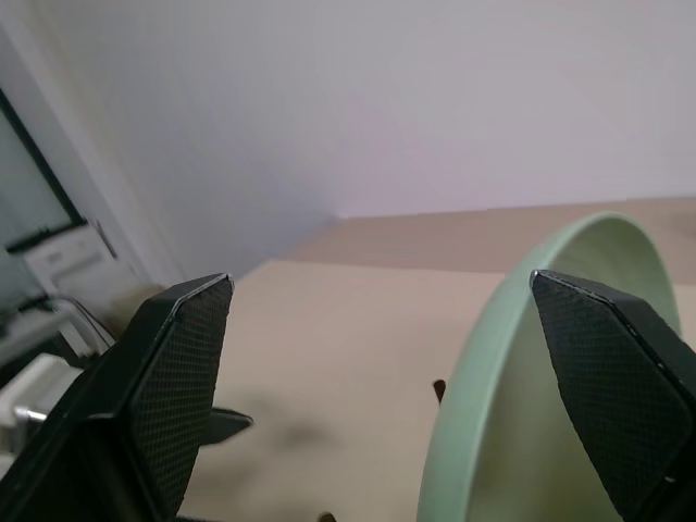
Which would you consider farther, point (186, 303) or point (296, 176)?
point (296, 176)

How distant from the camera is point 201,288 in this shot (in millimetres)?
85

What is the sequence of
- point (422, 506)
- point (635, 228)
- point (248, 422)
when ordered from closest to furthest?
1. point (422, 506)
2. point (635, 228)
3. point (248, 422)

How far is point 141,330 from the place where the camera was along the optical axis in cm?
6.8

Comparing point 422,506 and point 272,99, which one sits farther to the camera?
point 272,99

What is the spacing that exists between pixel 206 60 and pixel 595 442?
38.58 inches

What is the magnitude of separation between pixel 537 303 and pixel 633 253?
0.229ft

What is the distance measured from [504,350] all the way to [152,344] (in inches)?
2.85

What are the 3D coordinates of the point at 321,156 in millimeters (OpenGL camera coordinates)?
(-41, 206, -843)

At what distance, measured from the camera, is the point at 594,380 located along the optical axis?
0.08m

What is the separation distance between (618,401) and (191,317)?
75 millimetres

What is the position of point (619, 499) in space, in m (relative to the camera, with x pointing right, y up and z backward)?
(0.046, -0.039, -0.070)

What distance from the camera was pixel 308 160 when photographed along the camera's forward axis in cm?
86.7

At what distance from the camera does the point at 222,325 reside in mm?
95

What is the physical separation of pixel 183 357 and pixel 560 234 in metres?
0.10

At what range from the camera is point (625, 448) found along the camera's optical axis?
0.07m

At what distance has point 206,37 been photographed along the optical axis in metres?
0.85

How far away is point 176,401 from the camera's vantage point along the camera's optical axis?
0.227 ft

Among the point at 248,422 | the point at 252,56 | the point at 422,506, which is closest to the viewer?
the point at 422,506

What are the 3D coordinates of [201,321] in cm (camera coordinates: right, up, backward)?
(-2.7, -1.2, -8.2)

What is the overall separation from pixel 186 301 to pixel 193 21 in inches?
37.32

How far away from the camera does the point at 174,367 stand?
69 mm
